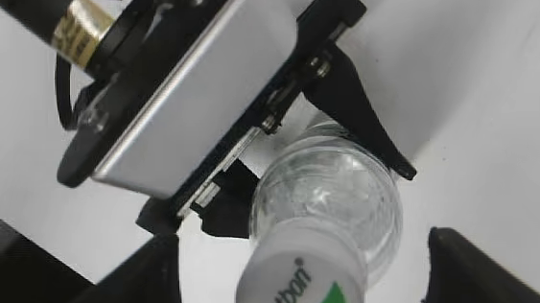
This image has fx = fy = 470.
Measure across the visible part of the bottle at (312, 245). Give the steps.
Physical size ~ 5.2 cm
Opposite edges: (251, 216), (379, 276)
Size in the image = sqrt((379 - 251)**2 + (276 - 216)**2) = 141 px
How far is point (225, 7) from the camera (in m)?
0.12
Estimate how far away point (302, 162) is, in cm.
17.6
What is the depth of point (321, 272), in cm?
11.0
